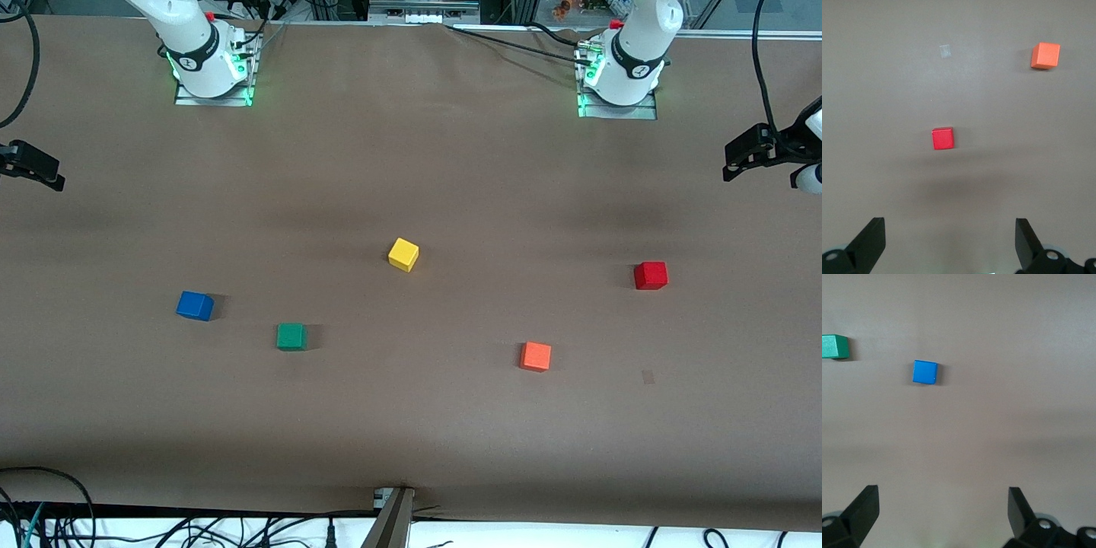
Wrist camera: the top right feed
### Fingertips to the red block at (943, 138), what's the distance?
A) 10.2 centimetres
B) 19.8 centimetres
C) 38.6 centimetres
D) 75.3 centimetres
C

